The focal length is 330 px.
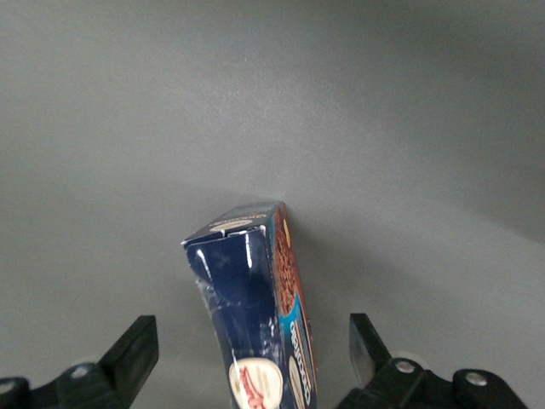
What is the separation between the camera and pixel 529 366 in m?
0.245

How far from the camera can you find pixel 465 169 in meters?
0.243

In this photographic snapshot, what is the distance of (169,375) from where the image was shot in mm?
248

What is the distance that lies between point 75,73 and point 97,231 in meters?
0.120

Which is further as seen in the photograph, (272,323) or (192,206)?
(192,206)

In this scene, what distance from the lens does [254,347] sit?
125 mm

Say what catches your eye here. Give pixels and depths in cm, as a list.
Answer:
- cookie box (252,290): 12.4 cm

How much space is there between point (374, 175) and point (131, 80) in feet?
0.642

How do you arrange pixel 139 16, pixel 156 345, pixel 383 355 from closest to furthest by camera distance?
pixel 383 355 < pixel 156 345 < pixel 139 16

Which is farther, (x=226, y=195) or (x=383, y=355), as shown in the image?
(x=226, y=195)

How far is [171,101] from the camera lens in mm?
247

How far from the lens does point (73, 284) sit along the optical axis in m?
0.255

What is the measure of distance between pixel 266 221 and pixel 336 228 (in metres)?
0.125

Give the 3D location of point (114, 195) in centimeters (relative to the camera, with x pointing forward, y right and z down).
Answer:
(25.3, -12.3, -1.0)

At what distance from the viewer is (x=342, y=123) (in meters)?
0.245

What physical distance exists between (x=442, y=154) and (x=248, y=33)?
0.169m

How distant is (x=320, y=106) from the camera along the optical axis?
9.63 inches

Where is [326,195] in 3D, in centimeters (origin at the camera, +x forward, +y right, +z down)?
(24.9, 3.9, -1.0)
